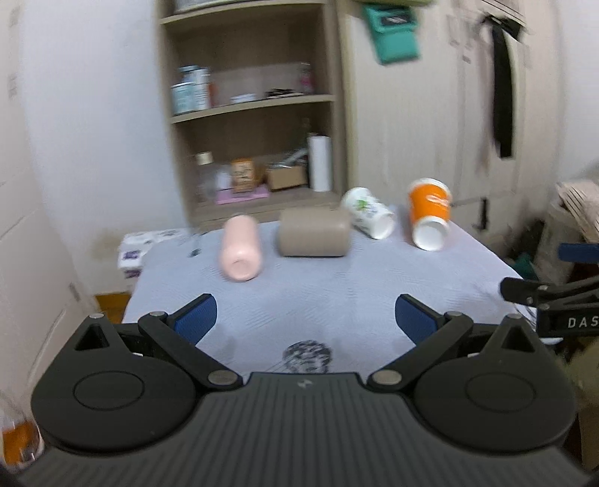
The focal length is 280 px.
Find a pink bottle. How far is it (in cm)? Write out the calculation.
Position in the image: (240, 247)
Edge pixels: (221, 248), (260, 248)
Size in pixels = 260 − 221 = 39 px
Physical size ≈ 5.5 cm
Depth = focal length × physical size / size in pixels = 280 × 5.5 / 39 = 39.5 cm
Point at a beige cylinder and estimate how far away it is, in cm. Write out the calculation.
Position in the image: (313, 230)
Edge pixels: (278, 231), (350, 231)
Size in pixels = 350 − 278 = 72 px
Physical size ≈ 10.4 cm
Depth = focal length × physical size / size in pixels = 280 × 10.4 / 72 = 40.4 cm
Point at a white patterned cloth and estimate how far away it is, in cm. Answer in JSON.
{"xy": [309, 315], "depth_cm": 32.6}
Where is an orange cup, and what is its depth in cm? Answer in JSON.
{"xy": [429, 195], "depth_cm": 45.4}
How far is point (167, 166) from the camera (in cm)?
105.2
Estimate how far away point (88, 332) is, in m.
0.069
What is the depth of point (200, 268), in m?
0.421
